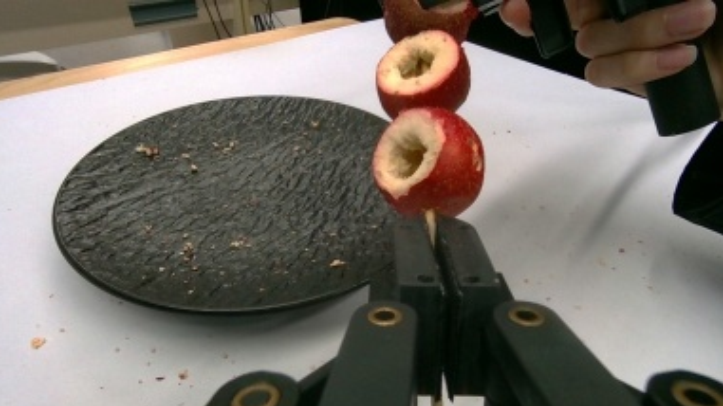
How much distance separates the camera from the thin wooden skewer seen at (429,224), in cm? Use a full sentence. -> Looking through the camera, the thin wooden skewer seen at (429,224) is about 10.6 cm away.
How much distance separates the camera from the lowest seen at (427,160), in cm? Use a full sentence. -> Looking through the camera, the lowest seen at (427,160) is about 10.2 cm away.
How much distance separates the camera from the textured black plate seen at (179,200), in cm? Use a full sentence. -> Looking through the camera, the textured black plate seen at (179,200) is about 23.4 cm away.
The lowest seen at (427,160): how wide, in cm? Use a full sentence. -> The estimated width of the lowest seen at (427,160) is 3.0 cm.
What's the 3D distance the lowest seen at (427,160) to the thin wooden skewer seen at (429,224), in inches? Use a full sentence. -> The real-world distance between the lowest seen at (427,160) and the thin wooden skewer seen at (429,224) is approximately 0.7 in.
